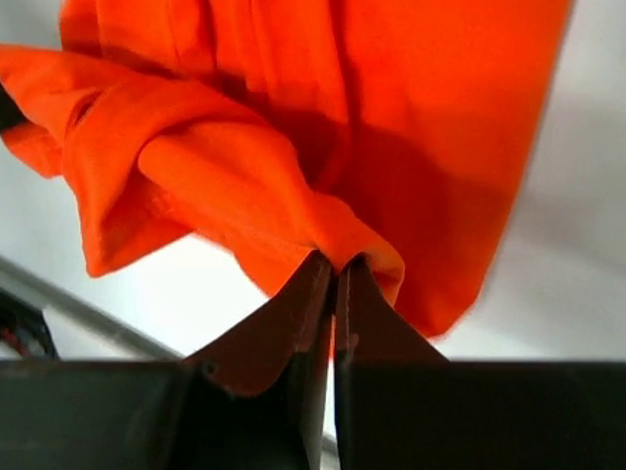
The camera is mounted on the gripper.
Operator: At what distance from the camera does the spot at (151, 196) appear?
Robot: 8.6 inches
Operator: From the camera, how far is the spot at (619, 164)?
Robot: 6.7 inches
Operator: camera to the spot at (129, 145) distance pls
Robot: 7.6 inches
Operator: How far does the camera sit from the spot at (448, 229)?
Robot: 8.4 inches
Operator: Please report the distance between the lens and the spot at (79, 137).
Robot: 8.0 inches
Operator: Depth of the spot at (609, 291) from the viewer?
Robot: 7.8 inches
